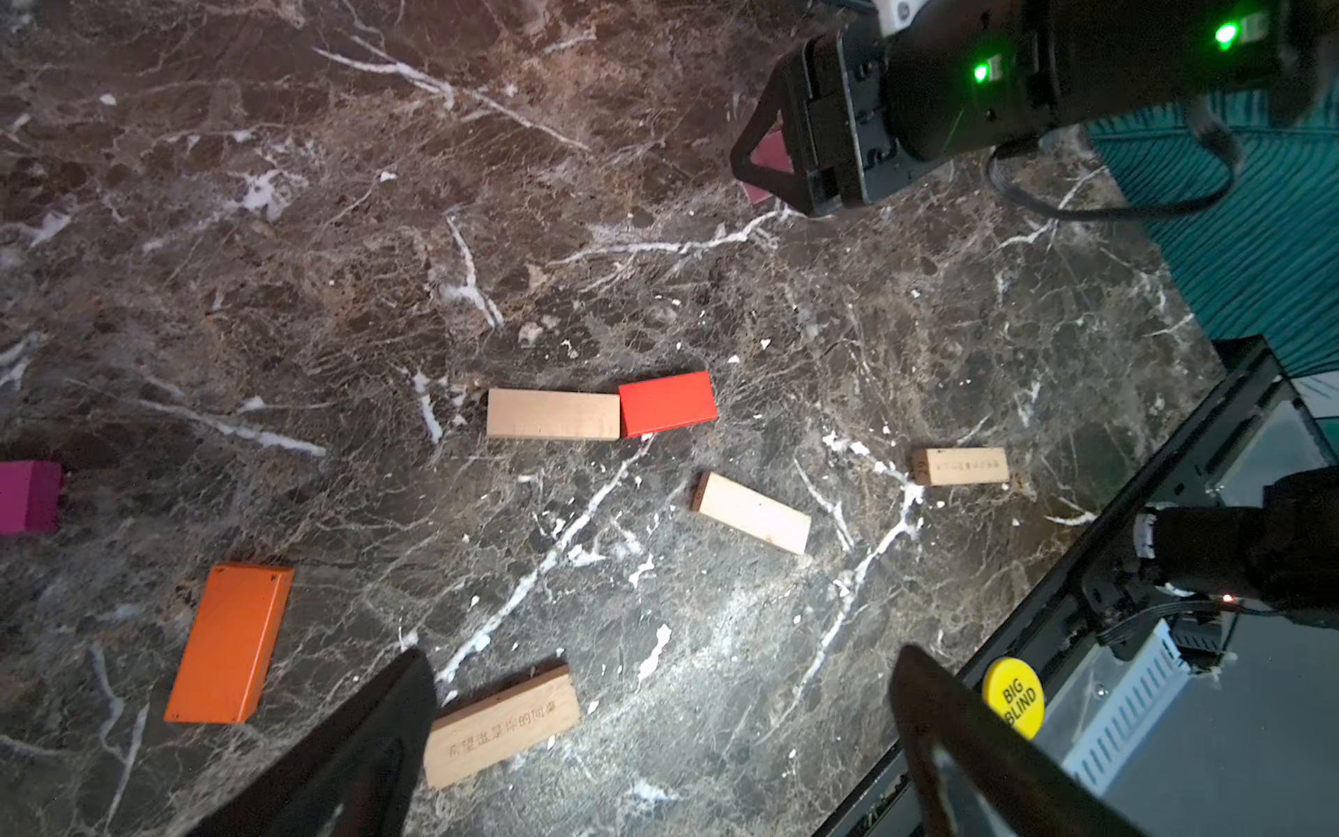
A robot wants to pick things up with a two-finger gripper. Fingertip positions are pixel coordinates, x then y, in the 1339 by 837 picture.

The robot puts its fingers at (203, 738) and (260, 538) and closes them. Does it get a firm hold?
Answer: Yes

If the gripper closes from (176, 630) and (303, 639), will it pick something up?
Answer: Yes

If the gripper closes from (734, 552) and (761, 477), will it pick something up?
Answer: Yes

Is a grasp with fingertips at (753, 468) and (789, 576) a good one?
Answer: Yes

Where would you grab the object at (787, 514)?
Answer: [[736, 553], [757, 478]]

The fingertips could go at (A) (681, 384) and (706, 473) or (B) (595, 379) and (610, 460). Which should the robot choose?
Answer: B

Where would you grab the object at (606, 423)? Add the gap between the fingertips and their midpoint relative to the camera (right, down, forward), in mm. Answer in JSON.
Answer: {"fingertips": [[600, 376], [612, 460]], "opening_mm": 49, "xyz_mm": [-31, 6, 290]}

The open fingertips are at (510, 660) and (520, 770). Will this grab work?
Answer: Yes

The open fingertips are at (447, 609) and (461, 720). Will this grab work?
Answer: No

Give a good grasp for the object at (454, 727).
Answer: [[496, 668], [517, 769]]

